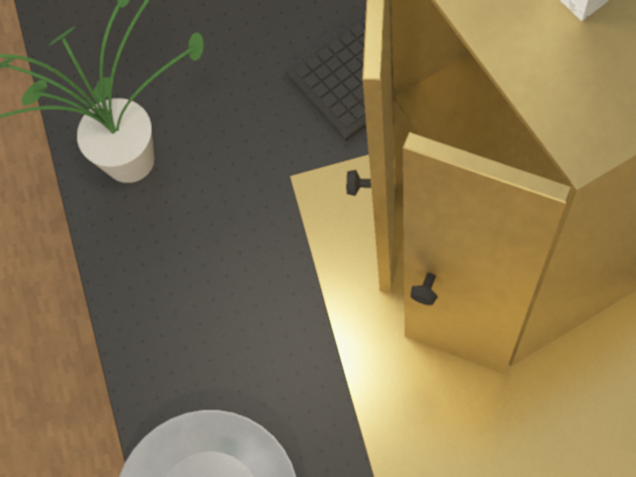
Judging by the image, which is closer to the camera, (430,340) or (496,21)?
(496,21)

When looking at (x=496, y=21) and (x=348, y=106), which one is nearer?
(x=496, y=21)

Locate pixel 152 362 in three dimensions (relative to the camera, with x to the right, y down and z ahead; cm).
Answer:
(-20.5, 15.3, 137.0)

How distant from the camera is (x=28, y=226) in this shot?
2.29 m

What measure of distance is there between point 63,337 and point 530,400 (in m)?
1.16

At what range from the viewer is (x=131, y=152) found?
4.520ft

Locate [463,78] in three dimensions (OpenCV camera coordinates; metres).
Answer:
(0.152, -0.168, 1.158)

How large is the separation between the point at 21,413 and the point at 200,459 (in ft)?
3.10

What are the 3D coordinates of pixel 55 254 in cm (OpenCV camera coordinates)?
(-53.7, 3.3, 226.3)

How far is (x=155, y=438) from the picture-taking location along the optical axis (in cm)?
131.9

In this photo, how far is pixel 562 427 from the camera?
1.30 metres

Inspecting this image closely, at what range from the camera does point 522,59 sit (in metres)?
0.86

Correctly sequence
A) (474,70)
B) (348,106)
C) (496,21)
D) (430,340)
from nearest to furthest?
1. (496,21)
2. (474,70)
3. (430,340)
4. (348,106)

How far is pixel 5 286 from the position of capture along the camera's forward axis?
2.25 m

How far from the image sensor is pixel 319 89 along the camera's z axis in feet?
4.80

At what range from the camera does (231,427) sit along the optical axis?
1319 mm

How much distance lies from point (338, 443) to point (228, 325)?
20.2 cm

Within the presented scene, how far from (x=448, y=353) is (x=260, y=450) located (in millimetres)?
254

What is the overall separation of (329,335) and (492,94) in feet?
1.25

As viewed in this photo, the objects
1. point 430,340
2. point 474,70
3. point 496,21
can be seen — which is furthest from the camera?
point 430,340

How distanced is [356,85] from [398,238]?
0.713ft

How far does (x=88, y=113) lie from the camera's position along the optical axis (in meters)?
1.32
